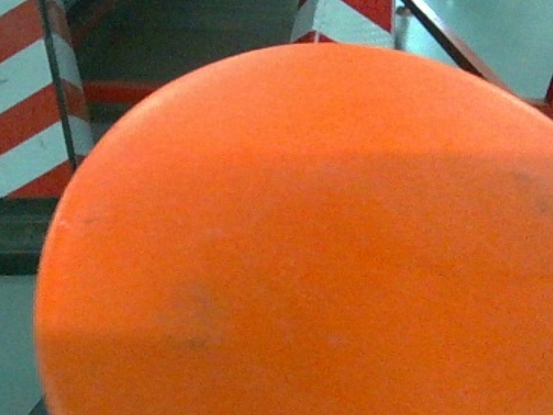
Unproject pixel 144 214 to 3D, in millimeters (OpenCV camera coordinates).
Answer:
(-17, 1, 79)

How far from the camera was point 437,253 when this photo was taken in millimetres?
78

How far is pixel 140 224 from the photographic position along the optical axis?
78mm

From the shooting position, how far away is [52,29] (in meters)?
0.901

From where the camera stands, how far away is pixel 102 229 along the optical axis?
0.078 metres

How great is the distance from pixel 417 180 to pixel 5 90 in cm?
96.1

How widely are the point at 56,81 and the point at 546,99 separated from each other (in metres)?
1.085

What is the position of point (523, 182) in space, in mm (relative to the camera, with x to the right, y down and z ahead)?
(32, -3, 83)

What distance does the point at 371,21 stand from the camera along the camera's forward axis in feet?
3.208

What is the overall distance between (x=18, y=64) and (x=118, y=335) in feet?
3.085

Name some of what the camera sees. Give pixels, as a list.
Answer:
- capacitor (361, 306)

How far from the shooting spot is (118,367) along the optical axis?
7.3cm

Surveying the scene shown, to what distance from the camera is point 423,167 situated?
3.27 inches

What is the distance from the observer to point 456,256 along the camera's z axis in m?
0.078
